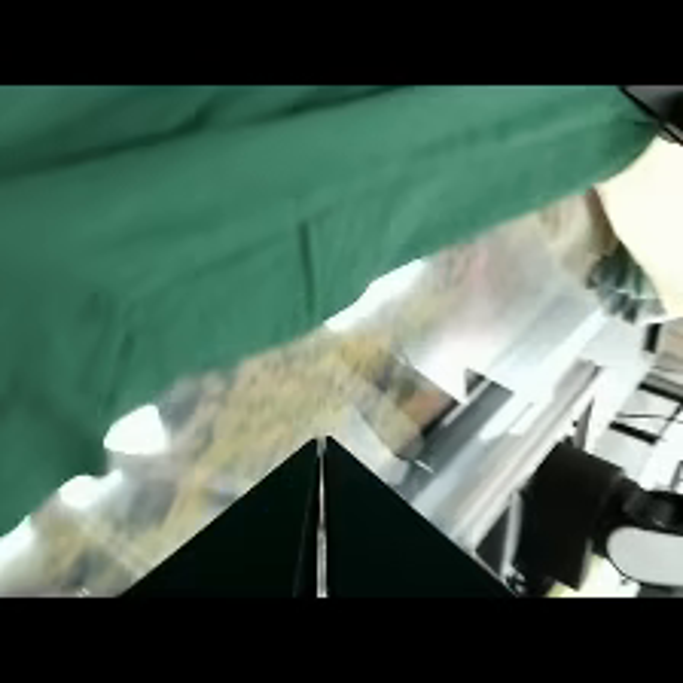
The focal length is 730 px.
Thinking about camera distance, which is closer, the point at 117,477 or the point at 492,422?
the point at 117,477

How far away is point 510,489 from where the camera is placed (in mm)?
701

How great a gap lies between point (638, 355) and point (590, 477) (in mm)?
397

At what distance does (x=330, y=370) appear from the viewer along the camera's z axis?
42.3 centimetres

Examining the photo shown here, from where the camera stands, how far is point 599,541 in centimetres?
70.3

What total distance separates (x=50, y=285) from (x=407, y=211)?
0.22 meters

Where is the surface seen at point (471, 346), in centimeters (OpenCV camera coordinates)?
(12.0, -0.6, 57.5)

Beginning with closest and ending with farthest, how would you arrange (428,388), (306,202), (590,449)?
(306,202) → (428,388) → (590,449)

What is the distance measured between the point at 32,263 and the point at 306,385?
19.4cm

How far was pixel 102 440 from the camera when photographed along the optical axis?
296 mm

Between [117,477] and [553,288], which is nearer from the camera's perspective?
[117,477]

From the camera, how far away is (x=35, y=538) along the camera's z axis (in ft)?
0.96

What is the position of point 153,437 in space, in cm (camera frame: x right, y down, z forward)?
(-7.3, 3.8, 32.6)

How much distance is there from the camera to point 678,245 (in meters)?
0.73

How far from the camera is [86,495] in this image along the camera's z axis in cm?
30.8

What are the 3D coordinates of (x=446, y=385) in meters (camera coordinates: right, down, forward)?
(0.099, 0.025, 0.566)

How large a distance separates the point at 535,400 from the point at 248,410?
16.95 inches

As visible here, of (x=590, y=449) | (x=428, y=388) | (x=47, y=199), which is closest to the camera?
(x=47, y=199)

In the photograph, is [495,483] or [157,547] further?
[495,483]

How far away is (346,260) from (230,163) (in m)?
0.11

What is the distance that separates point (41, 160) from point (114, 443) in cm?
12.5

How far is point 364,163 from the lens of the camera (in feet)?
1.19

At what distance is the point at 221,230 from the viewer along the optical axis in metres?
0.30
